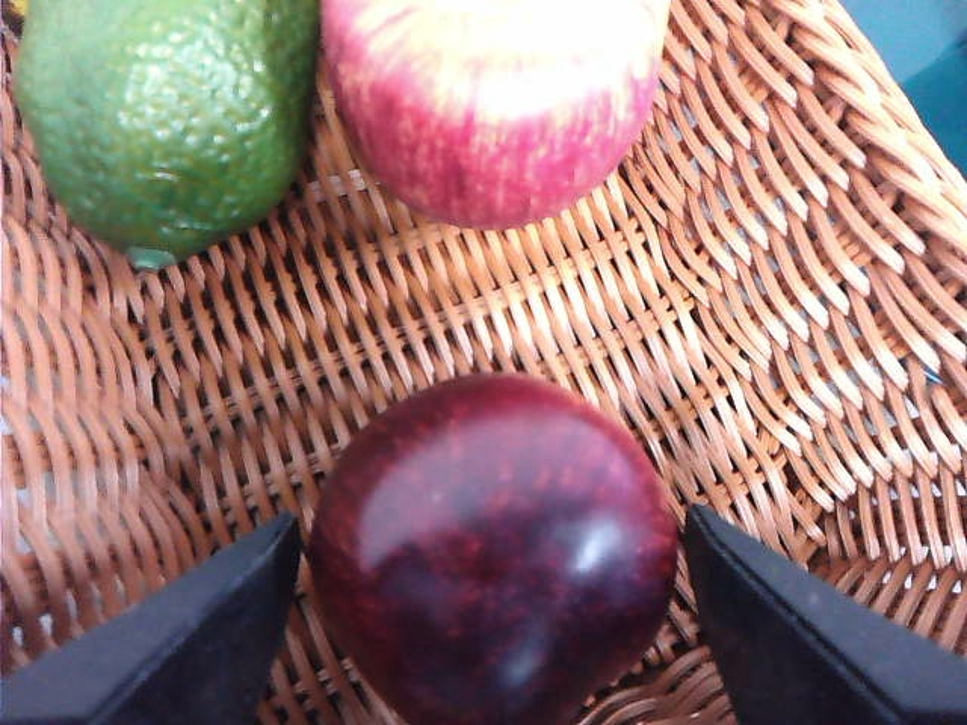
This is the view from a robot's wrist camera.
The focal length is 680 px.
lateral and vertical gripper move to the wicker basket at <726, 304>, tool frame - Right: 2.2 inches, up: 1.0 inches
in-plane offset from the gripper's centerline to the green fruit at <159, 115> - Left: 2.4 inches, up: 2.7 inches
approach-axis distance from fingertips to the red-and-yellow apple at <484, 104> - 0.8 inches
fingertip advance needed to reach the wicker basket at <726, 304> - 2.3 inches
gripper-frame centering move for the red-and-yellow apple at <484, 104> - Left: 0.1 inches, up: 2.8 inches
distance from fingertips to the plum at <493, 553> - 1.0 inches
